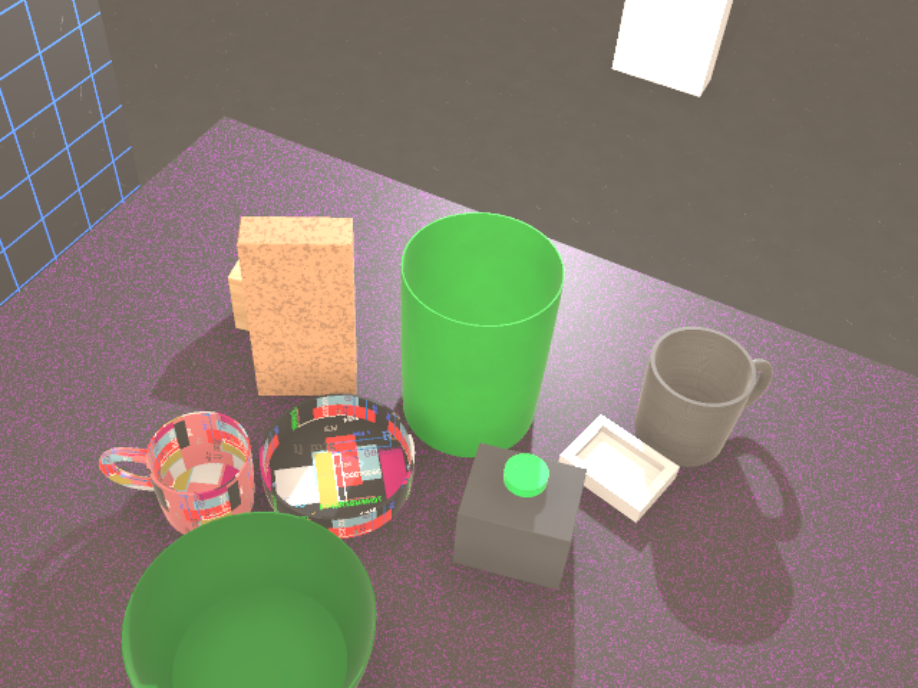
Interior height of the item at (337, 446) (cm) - 2.5 centimetres
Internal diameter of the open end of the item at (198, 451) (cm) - 7.0 centimetres
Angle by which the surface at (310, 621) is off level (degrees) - 0°
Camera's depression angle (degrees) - 48°
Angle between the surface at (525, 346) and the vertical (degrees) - 1°
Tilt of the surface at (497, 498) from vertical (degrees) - 90°
